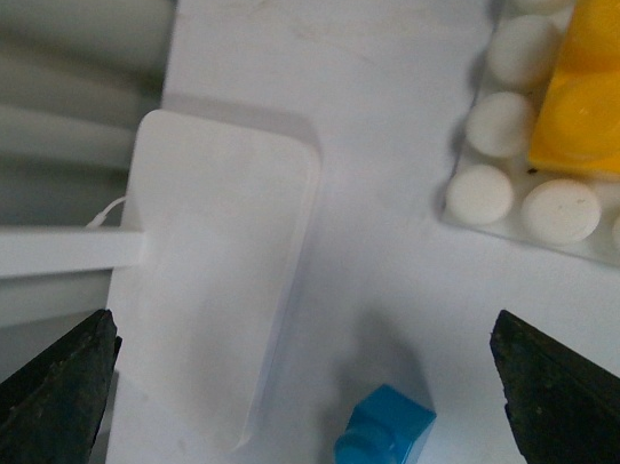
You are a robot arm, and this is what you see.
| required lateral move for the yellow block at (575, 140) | Right. |
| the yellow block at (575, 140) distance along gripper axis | 6.5 centimeters. |
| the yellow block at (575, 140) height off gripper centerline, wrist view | 2.2 centimeters up. |
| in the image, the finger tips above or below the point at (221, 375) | Above. |
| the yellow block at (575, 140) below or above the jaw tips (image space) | Above. |
